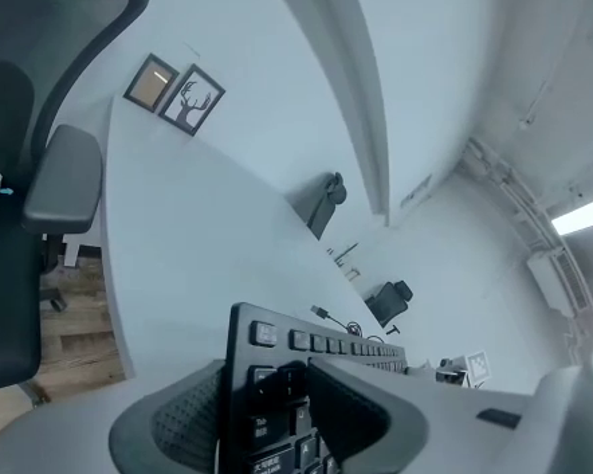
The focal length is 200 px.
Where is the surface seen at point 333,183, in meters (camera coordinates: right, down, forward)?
(0.253, -0.368, 1.388)

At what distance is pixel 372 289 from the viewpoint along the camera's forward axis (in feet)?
10.00

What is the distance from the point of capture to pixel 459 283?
2.59m

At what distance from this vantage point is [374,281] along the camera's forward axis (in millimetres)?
3062

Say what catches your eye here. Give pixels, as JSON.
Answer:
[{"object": "keyboard", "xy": [275, 466]}]

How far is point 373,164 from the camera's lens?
4.844 feet

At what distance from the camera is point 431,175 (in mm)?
1841

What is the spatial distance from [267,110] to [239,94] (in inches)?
5.44

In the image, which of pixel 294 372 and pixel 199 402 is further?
pixel 294 372

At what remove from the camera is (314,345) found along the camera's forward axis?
0.340ft

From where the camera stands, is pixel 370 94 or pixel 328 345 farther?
pixel 370 94

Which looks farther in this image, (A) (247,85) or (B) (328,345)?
(A) (247,85)

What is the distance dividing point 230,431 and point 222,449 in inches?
0.45

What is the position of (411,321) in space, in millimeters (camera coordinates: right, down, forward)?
(1758, 1211, 2716)

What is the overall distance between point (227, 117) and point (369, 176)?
1.23 metres

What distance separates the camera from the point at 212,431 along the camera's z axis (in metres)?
0.06

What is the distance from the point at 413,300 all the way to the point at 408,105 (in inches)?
106.51

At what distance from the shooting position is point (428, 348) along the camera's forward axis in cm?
250.6
